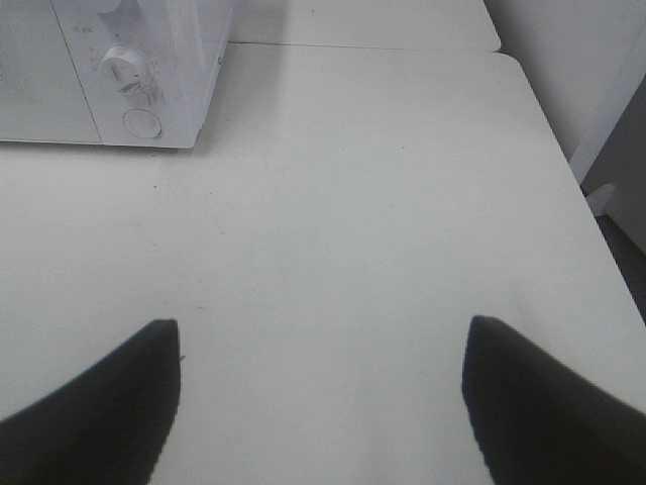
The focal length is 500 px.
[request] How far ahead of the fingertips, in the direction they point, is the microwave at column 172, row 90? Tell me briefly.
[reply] Something like 38.4 cm.
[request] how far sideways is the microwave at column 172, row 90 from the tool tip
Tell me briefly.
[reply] Roughly 13.2 cm left.
